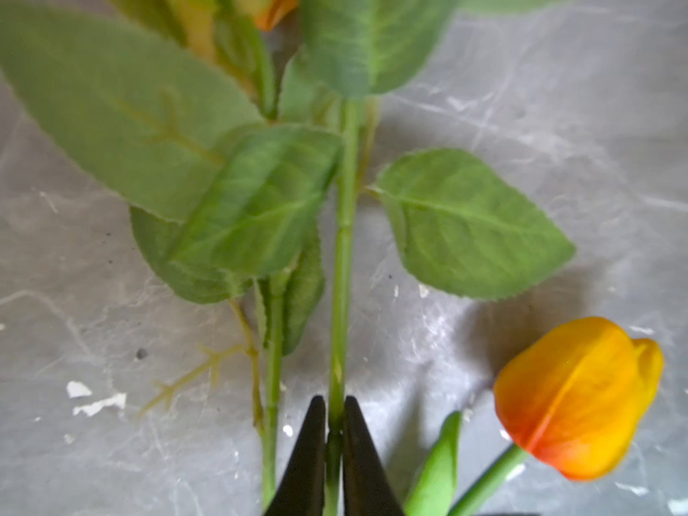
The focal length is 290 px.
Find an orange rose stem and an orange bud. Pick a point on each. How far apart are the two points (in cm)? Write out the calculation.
Orange rose stem: at (514, 457), depth: about 11.3 cm
Orange bud: at (577, 388), depth: about 8.2 cm
Offset in the image plane: about 3.9 cm
Depth offset = 11.3 - 8.2 = 3.1 cm
Distance = sqrt(offset in the image plane^2 + depth offset^2) = sqrt(3.9^2 + 3.1^2) = 5.0 cm
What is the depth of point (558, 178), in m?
0.099
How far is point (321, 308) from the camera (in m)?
0.109
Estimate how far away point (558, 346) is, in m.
0.087
